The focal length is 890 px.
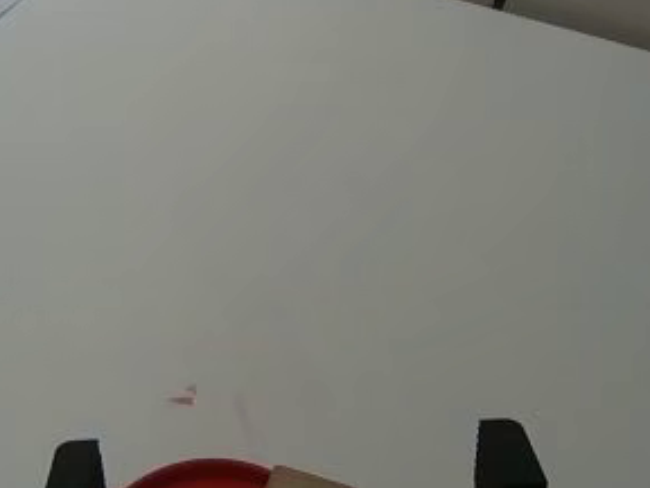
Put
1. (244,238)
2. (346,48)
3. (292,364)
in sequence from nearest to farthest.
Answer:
(292,364), (244,238), (346,48)

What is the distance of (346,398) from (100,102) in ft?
0.440

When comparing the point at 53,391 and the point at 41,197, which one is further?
the point at 41,197

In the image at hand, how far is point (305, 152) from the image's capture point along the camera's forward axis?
31.0 cm

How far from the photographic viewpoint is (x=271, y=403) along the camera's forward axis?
25.2 cm

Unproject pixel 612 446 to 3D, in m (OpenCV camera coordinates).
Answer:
(0.084, 0.059, 0.266)

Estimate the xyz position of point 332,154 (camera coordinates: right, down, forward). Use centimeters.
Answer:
(0.2, -3.1, 31.3)

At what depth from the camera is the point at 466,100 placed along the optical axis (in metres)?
0.342

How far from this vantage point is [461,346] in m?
0.276

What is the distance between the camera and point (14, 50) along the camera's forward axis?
0.310 meters

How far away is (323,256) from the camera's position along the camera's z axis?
0.939 ft

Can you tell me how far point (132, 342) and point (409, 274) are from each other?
0.092m

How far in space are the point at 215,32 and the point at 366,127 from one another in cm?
7.0

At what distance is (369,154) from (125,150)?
85 millimetres

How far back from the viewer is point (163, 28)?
33.3 cm

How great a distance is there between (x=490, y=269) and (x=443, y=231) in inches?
0.80

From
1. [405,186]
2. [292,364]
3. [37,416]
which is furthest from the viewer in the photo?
[405,186]

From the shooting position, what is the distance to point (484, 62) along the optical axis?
1.174 feet

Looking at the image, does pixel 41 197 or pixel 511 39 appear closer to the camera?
pixel 41 197

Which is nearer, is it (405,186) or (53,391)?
(53,391)

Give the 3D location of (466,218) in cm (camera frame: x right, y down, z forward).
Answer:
(4.8, -0.9, 30.8)

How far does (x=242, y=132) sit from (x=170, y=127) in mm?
25

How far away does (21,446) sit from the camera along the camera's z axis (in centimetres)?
22.9
